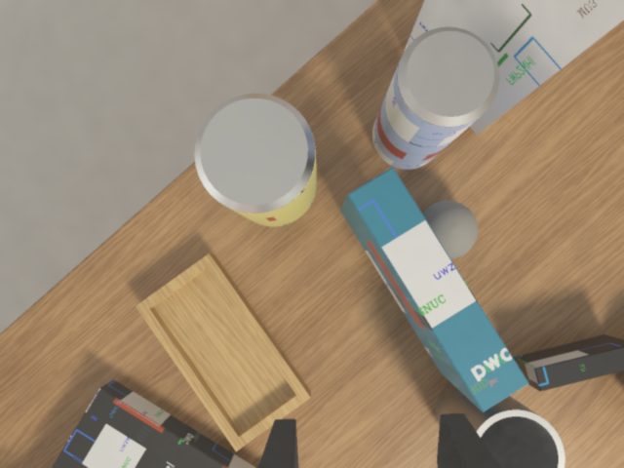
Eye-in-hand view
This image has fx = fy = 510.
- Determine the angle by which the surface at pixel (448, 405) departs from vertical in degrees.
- approx. 1°
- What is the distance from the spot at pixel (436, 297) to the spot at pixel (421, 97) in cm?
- approx. 11.1 cm
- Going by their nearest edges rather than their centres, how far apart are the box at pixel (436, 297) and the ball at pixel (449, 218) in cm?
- approx. 0.5 cm
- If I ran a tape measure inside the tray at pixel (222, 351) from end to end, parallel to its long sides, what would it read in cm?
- approx. 11.4 cm
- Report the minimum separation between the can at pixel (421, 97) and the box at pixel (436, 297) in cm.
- approx. 2.2 cm
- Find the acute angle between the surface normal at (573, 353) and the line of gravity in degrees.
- approx. 89°
